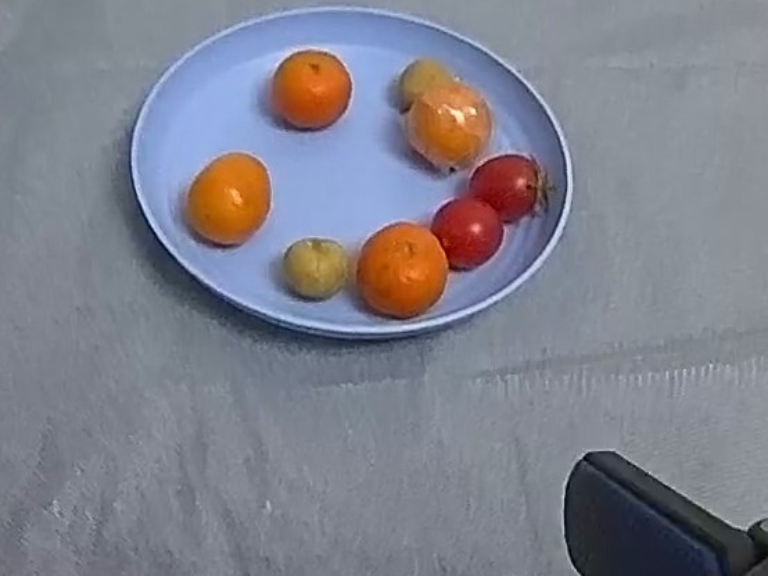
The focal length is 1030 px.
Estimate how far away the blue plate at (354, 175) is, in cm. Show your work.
Actual size ≈ 18.7 cm
Edges: (132, 173), (569, 173)
Size in pixels = 569 − 132 = 437 px
Depth = focal length × actual size / size in pixels = 1030 × 18.7 / 437 = 44.1 cm
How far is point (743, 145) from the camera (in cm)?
46.4
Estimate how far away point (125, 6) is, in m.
0.540
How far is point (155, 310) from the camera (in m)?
0.411
